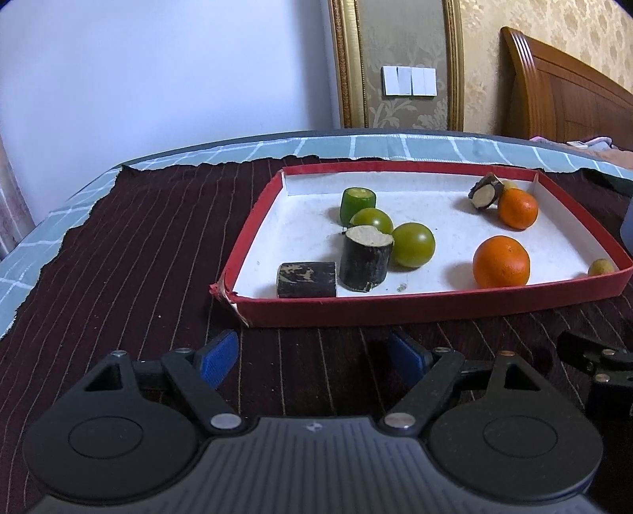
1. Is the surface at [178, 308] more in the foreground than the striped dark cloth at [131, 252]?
Yep.
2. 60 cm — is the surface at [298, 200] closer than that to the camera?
Yep.
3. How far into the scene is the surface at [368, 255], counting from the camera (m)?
Approx. 0.187 m.
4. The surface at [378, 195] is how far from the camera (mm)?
Approx. 306 mm.
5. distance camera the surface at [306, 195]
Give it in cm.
Approx. 31.6 cm.
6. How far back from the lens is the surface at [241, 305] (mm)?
Approx. 162 mm.
